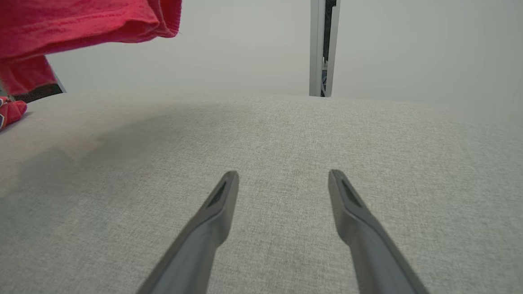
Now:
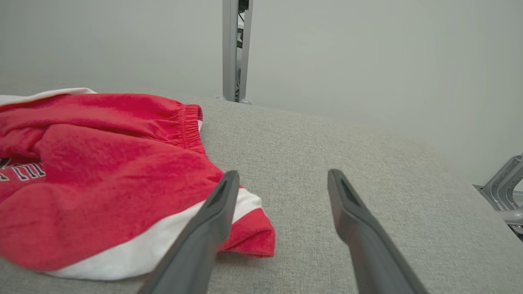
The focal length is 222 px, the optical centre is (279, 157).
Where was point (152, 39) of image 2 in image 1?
[247, 50]
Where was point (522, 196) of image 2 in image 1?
out of view
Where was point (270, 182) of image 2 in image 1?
[409, 168]
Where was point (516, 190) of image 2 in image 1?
out of view
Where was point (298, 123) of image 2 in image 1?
[412, 109]
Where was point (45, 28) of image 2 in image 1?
[162, 53]
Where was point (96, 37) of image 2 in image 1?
[201, 55]
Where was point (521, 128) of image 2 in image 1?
out of view
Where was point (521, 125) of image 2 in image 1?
out of view
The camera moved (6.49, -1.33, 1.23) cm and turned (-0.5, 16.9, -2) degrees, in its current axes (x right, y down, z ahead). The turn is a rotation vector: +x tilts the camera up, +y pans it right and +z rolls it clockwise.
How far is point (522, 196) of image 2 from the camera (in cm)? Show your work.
Match in image 1: out of view, so can't triangulate
Depth ~ 82.8 cm
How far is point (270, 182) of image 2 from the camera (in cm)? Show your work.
Match in image 1: (409, 168)
Lens distortion: small
With the camera's turn undone = (409, 168) rotated by (0.5, -16.9, 2) degrees = (332, 168)
Parallax in x = 332 - 270 = 62 px
Pixels from centre = 332 - 279 = 53 px
Depth = (focal length * move right - pixels from centre * move ahead) / parallax = (222 * 6.49 - 53 * 1.23) / 62 = (1440.78 - 65.19) / 62 = 1375.59 / 62 = 22.2 cm
